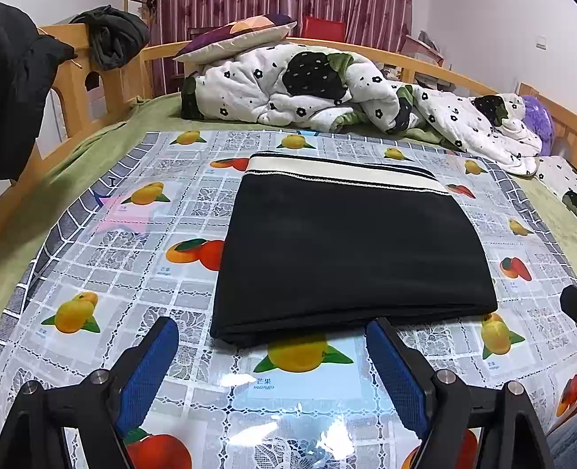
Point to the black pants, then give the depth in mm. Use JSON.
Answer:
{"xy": [348, 250], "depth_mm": 281}

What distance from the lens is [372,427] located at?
0.566 feet

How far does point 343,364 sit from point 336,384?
0.83 inches

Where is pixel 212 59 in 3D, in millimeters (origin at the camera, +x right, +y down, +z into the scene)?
(-213, -515, 659)

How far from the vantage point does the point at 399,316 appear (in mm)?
244

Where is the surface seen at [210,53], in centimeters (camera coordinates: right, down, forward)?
(-21.2, -51.8, 63.3)

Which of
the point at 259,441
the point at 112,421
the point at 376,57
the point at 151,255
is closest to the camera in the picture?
the point at 112,421

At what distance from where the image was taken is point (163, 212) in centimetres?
37.4

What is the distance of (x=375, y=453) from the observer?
155mm

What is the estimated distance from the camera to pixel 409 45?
1.830m

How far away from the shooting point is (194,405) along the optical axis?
0.580 ft

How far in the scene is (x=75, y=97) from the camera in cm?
50.4

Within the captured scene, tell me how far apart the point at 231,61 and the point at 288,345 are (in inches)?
29.29

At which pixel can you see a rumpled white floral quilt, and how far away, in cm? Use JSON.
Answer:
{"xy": [322, 90], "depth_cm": 63.3}

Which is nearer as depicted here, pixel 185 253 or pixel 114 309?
pixel 114 309

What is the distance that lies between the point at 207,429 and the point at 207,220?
0.885ft

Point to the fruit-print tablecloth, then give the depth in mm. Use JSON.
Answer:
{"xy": [135, 259], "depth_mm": 298}

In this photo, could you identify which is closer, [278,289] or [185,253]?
[278,289]

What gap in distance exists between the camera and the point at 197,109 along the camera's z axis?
71.0 cm

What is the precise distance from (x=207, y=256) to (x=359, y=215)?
19.1 centimetres
